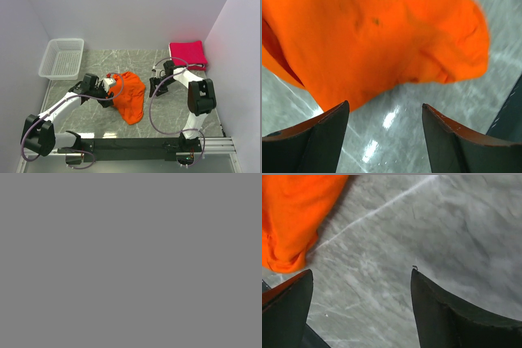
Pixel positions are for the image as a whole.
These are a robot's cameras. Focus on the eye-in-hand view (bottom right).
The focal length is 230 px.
(1) Depth to the orange t-shirt at [278, 180], please. In centimetres, please. Just the number.
Solution: 19.8
(2) Please say if the orange t-shirt at [278, 180] is on the left or right of the tool.
Solution: left
